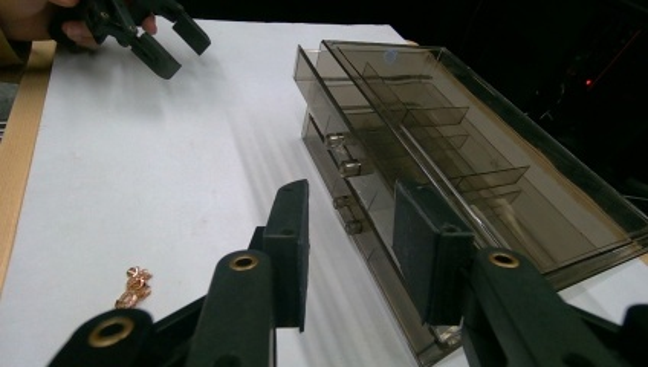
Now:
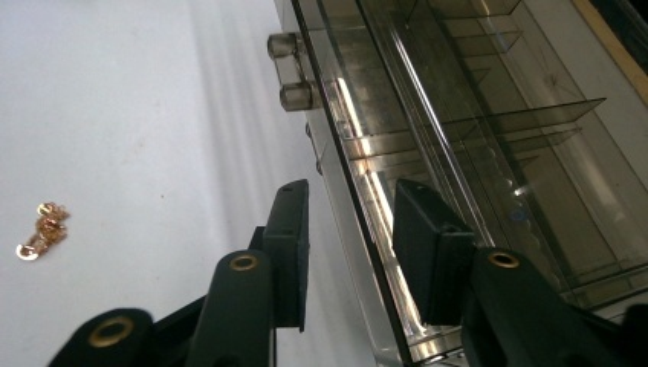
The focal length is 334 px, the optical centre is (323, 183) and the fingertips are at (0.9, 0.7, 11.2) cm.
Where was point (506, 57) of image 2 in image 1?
[461, 151]
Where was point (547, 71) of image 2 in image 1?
[490, 157]
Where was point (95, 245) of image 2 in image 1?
[175, 299]
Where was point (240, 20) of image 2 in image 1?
[268, 134]
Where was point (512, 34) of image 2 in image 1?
[463, 136]
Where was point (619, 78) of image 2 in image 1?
[532, 162]
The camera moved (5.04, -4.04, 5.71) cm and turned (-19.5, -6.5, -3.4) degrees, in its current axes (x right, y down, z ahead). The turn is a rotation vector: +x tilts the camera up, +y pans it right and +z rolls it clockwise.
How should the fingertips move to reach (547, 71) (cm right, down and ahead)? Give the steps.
Same point in image 1: (490, 157)
Lens distortion: small, but the point shifts too little to triangulate reliably
Estimated depth ≈ 19.6 cm
Right of the camera ≈ 13.4 cm
Down from the camera ≈ -6.7 cm
Offset = (right, down, depth) - fingertips = (13.4, -6.7, 19.6) - (0.9, 0.7, 11.2) = (12.5, -7.4, 8.4) cm
Between the fingers? no
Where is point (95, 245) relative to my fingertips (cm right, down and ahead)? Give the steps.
Same point in image 1: (175, 299)
Lens distortion: small
With the camera's turn undone = (175, 299) rotated by (19.5, 6.5, 3.4) degrees = (222, 172)
Disparity in x = 222 - 95 = 127 px
Pixels from centre = 222 - 323 = -101 px
Depth = (focal length · move right - pixels from centre · move ahead) / disparity = (334 · 5.04 - (-101) · 5.71) / 127 = (1683.36 - (-576.71)) / 127 = 2260.07 / 127 = 17.8 cm
Right of the camera ≈ -12.3 cm
Down from the camera ≈ 3.4 cm
Offset = (right, down, depth) - fingertips = (-12.3, 3.4, 17.8) - (0.9, 0.7, 11.2) = (-13.2, 2.7, 6.6) cm
Between the fingers? no
